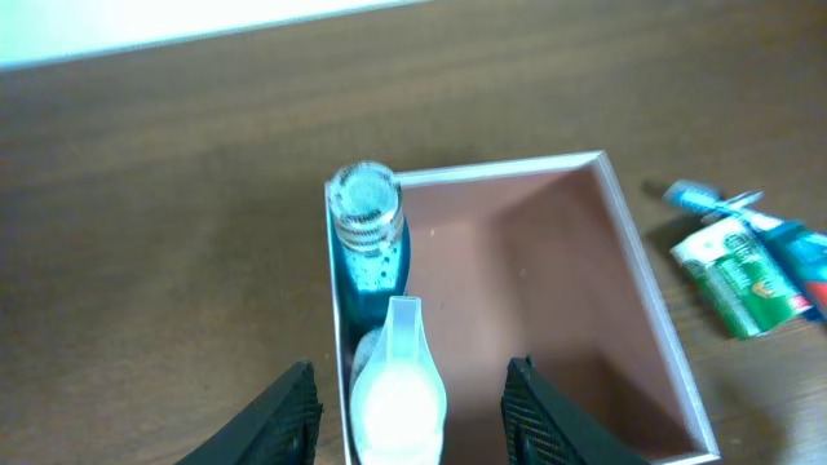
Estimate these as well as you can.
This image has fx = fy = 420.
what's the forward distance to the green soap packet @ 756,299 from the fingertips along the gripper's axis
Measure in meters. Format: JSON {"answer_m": 0.193}
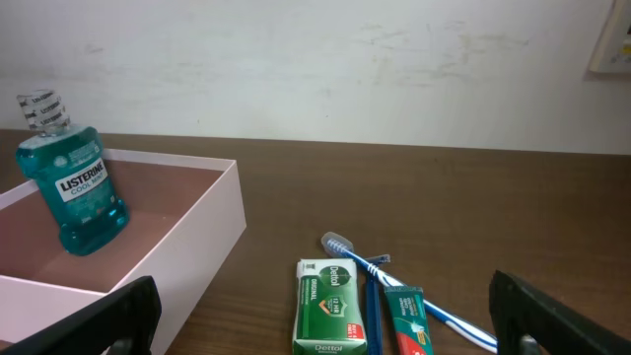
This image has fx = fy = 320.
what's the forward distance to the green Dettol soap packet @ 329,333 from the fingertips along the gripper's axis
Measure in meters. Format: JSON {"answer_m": 0.095}
